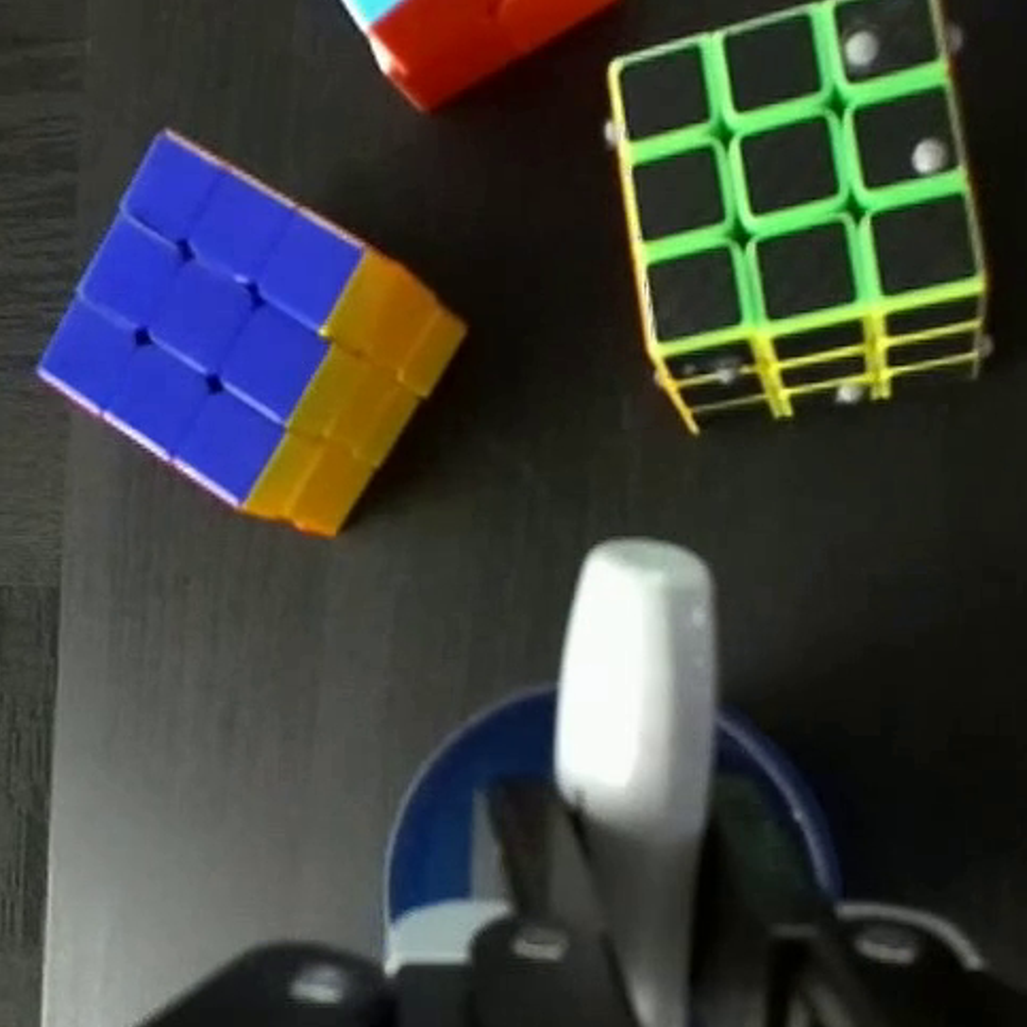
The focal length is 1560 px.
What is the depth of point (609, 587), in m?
0.155
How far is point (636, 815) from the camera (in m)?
0.157
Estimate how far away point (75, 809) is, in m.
0.408
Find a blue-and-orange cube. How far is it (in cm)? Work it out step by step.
Location: (256, 343)
Edge pixels: (97, 253), (400, 435)
Size in the image = sqrt((400 - 97)^2 + (435 - 253)^2) = 353 px
True size ≈ 7.9 cm
Depth = focal length * true size / size in the image = 1560 * 7.9 / 353 = 34.9 cm
